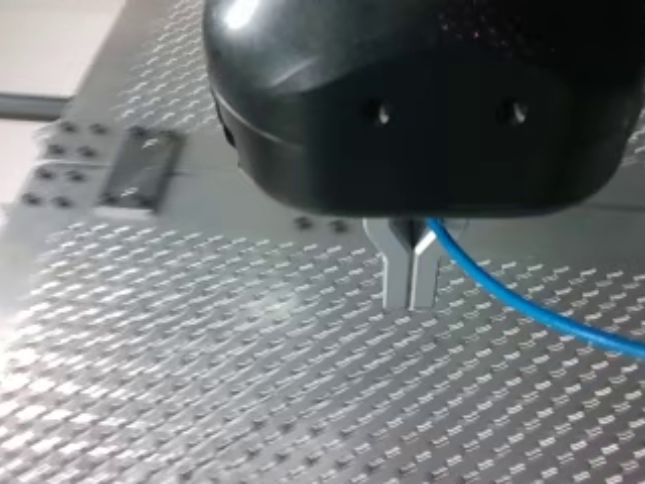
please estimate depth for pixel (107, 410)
~0.434 metres.
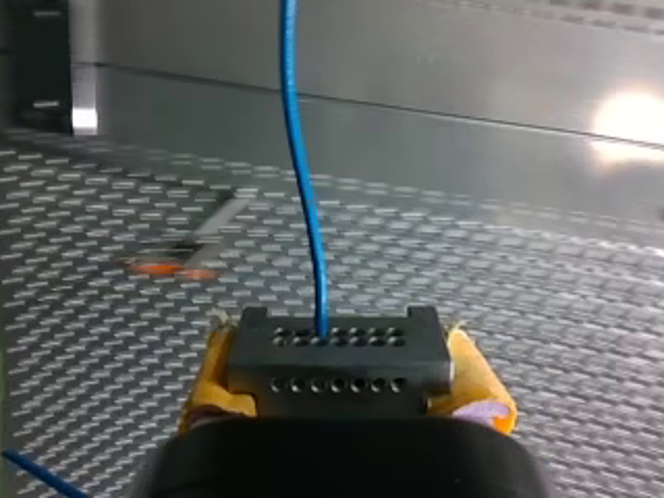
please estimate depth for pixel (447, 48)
~0.414 metres.
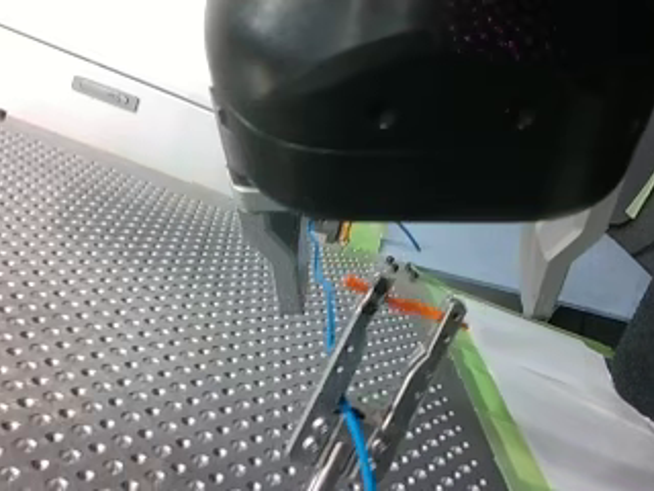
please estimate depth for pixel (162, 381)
~0.380 metres.
